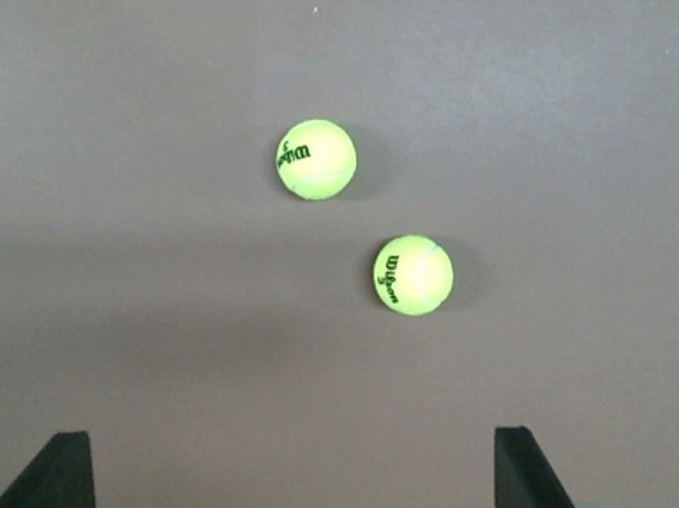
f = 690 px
Is moving up or moving down in the wrist cam view what aims the gripper at the yellow-green tennis ball at (318, 159)?
(A) down
(B) up
=> B
Compute the distance along the gripper's forward axis from the finger tips to the yellow-green tennis ball at (318, 159).
(A) 40.3 centimeters
(B) 23.8 centimeters
=> A
